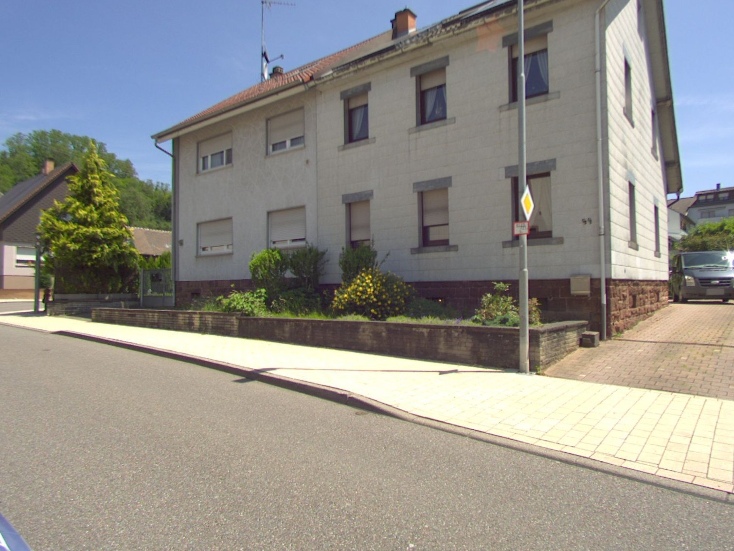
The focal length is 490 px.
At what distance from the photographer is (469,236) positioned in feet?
38.0

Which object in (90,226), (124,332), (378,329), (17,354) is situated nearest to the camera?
(378,329)

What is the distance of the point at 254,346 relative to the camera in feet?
34.2

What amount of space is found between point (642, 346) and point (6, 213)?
4052 cm

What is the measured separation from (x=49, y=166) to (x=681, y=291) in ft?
142

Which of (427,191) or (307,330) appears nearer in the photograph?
(307,330)

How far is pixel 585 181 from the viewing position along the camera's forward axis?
10.0m

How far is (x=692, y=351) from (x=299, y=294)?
9018 millimetres

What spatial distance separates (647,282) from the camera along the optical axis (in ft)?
42.3

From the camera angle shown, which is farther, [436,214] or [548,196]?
[436,214]

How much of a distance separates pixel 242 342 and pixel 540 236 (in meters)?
7.08

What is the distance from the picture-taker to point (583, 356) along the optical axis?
8455mm

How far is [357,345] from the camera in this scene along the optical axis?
374 inches

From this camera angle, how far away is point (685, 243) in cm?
2431

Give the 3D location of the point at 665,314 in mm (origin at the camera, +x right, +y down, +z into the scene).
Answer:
(8628, 1091, 13999)

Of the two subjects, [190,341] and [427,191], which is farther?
[427,191]

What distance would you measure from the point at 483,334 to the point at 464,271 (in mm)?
3888

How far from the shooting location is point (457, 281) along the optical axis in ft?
38.6

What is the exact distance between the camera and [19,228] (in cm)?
3492

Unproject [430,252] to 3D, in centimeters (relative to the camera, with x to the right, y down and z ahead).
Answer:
(160, -56, 1227)

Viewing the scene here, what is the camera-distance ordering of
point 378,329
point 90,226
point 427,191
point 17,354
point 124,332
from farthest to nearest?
1. point 90,226
2. point 124,332
3. point 427,191
4. point 17,354
5. point 378,329

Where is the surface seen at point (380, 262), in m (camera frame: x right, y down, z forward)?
(0.38, -0.35, 13.19)

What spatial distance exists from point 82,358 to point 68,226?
41.6ft
